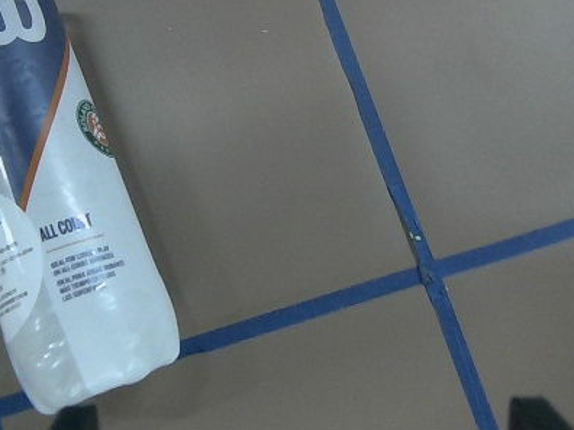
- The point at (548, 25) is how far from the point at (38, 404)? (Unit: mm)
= 337
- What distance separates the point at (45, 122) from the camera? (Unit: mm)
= 291
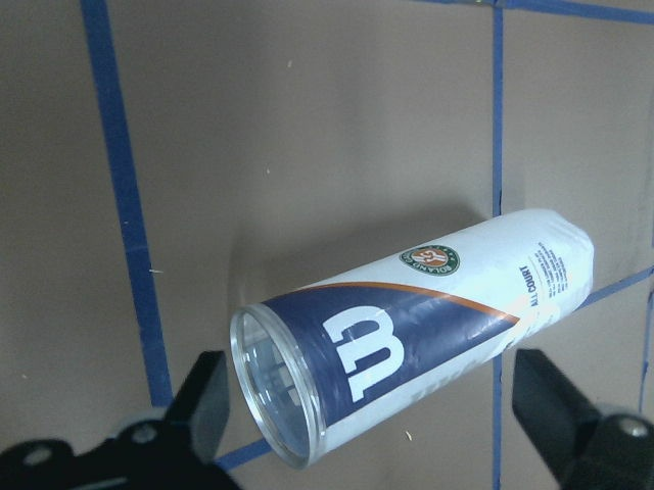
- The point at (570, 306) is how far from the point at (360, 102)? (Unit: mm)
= 169
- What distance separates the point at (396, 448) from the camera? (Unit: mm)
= 318
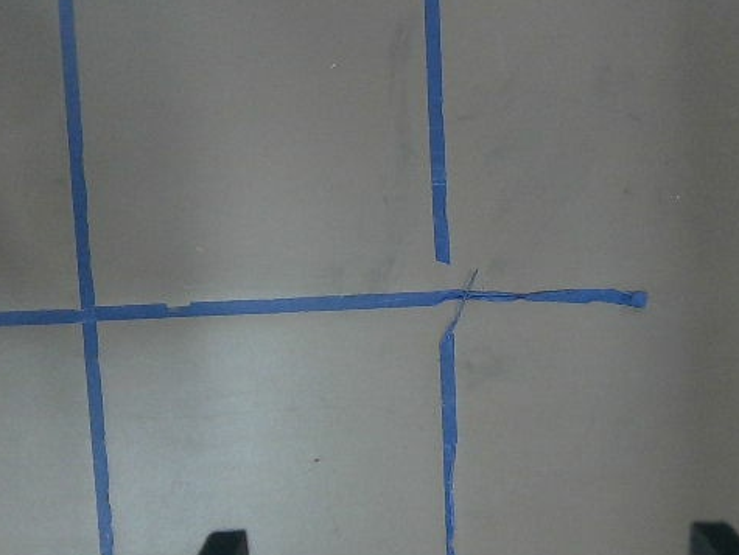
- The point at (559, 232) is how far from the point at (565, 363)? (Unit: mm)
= 89
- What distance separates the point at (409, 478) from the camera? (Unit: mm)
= 501
